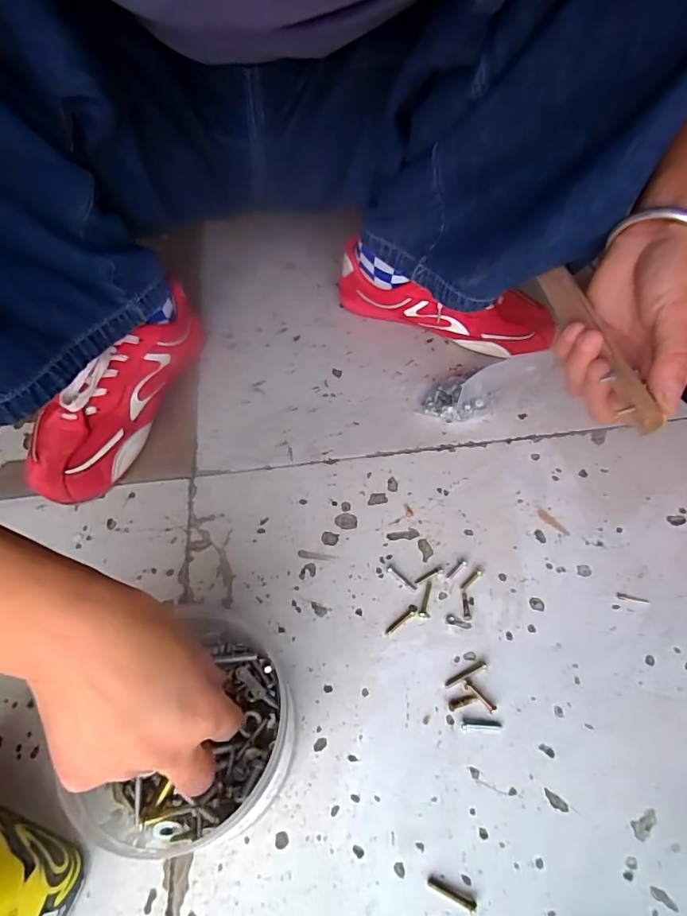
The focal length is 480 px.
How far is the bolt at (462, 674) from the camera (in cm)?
33.3
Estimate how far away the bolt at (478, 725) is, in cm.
31.4
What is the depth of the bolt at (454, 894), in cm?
26.6
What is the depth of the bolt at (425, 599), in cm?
36.5
